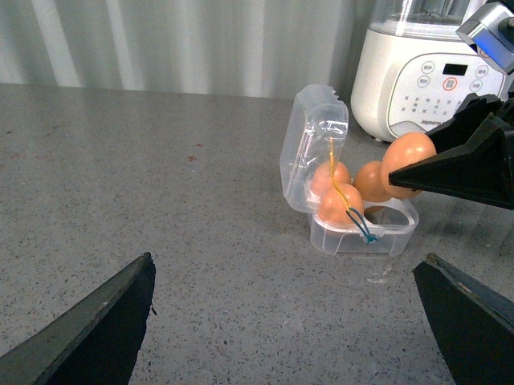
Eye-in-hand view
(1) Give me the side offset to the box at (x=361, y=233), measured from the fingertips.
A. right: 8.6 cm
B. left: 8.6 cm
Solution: A
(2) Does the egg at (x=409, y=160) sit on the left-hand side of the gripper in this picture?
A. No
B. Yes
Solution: A
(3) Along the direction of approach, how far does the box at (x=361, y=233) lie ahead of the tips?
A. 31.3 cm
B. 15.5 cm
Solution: B
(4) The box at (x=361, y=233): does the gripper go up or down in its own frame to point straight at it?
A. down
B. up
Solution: A
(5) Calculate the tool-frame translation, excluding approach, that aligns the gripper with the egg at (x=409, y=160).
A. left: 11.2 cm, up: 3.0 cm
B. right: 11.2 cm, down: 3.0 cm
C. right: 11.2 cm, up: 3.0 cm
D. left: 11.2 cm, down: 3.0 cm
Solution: B
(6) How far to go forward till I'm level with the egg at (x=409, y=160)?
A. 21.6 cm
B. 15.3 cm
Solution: B
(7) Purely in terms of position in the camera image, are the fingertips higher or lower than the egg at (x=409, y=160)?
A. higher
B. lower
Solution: B
